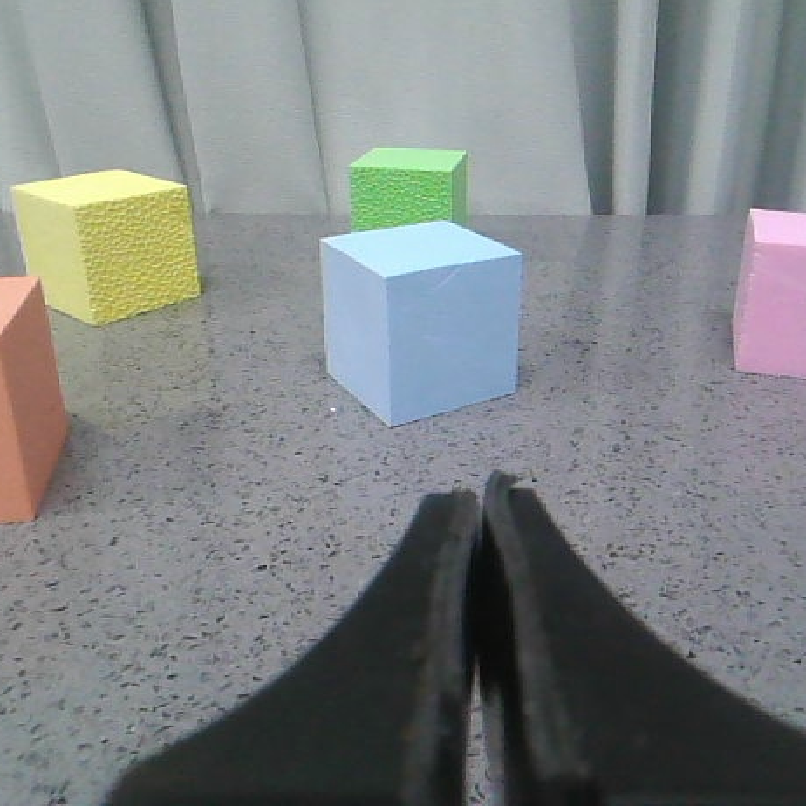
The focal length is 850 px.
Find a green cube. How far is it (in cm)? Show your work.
Position in the image: (409, 187)
Edges: (349, 190), (466, 190)
Size in pixels = 466 − 349 = 117 px
True size ≈ 7.0 cm
Distance = focal length × true size / size in pixels = 850 × 7.0 / 117 = 50.9 cm
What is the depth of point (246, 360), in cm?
38.5
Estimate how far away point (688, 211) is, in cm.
66.2
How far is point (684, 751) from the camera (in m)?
0.06
